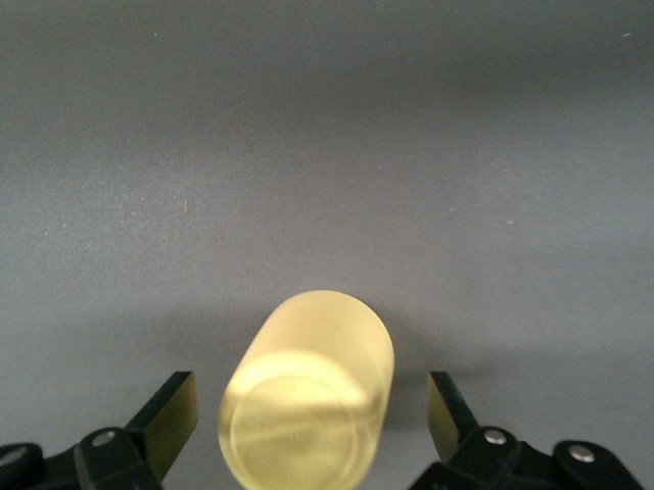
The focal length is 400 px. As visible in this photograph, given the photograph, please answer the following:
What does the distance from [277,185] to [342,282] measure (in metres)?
0.064

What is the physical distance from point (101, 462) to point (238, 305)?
0.123 m

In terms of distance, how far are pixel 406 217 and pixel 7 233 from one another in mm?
228

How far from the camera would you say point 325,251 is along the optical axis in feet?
0.704

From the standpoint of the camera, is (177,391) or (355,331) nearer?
(177,391)

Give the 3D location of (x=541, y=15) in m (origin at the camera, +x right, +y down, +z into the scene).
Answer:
(0.110, -0.120, 0.204)

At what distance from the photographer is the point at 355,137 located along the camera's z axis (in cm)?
21.2

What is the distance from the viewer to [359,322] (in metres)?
0.180

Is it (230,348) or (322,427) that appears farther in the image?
(230,348)

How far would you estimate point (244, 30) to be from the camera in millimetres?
214

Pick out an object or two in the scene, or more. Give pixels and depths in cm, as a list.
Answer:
- yellow cup [308, 402]: 12.9 cm

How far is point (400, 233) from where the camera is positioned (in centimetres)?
21.2

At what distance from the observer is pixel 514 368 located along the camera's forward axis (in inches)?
8.25

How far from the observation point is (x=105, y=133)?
221 millimetres

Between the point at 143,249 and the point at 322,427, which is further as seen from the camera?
the point at 143,249

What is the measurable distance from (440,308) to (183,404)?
134mm

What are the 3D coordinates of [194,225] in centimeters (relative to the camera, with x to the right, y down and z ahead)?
(-7.5, -1.2, 21.9)

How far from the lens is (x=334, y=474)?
129mm
